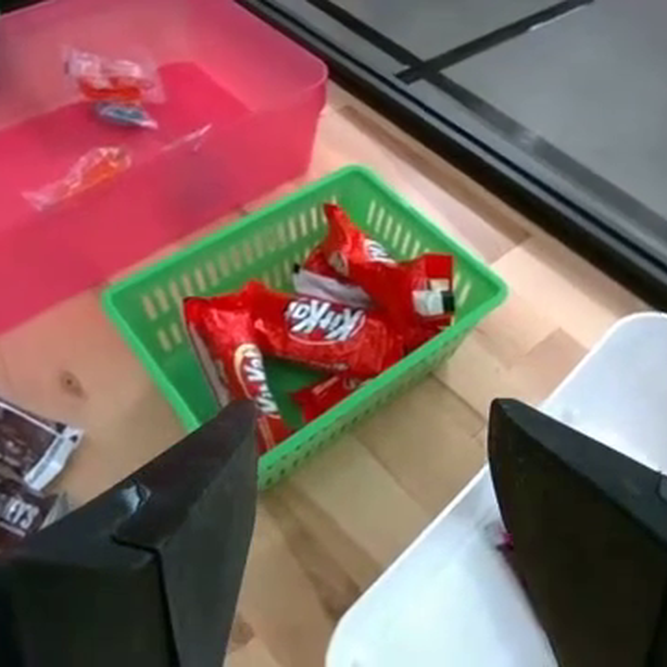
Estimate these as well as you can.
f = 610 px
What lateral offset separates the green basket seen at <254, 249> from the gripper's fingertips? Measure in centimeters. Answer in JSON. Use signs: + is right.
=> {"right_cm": -5.0}
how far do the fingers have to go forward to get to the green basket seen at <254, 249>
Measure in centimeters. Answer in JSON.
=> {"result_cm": 20.6}
